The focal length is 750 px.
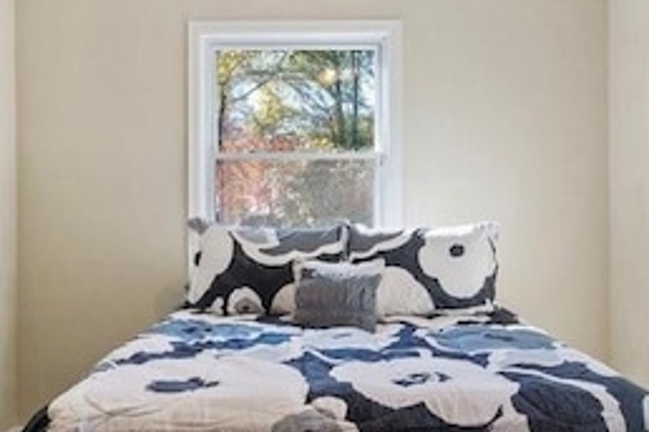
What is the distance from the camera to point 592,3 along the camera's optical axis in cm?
374

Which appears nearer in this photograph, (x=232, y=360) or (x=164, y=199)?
(x=232, y=360)

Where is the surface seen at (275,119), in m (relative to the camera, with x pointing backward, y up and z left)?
(-3.87, 0.50, 0.25)

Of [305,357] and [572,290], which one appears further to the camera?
[572,290]

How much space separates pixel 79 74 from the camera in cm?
376

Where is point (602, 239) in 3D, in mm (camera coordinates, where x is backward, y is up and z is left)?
(-3760, -119, -1400)

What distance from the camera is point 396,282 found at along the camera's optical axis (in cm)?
303

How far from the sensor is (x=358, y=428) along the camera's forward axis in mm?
1692

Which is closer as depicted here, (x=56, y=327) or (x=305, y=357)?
(x=305, y=357)

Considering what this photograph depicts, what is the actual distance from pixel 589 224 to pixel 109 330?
8.05 feet

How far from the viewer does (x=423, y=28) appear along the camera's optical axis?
3.74m

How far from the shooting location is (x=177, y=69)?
3.75 meters

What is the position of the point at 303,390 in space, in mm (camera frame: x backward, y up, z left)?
(-1832, -422, 50)

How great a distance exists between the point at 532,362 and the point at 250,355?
80 centimetres

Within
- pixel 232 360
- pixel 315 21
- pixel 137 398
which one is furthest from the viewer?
pixel 315 21

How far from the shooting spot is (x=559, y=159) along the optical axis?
3.76 m

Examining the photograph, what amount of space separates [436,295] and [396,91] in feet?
3.86

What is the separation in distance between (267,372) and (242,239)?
124cm

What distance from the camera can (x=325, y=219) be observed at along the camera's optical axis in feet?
12.6

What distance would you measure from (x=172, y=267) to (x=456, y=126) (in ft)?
5.17

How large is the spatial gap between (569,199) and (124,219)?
223 cm

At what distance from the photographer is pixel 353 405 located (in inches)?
68.6

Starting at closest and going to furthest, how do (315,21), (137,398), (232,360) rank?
(137,398) → (232,360) → (315,21)
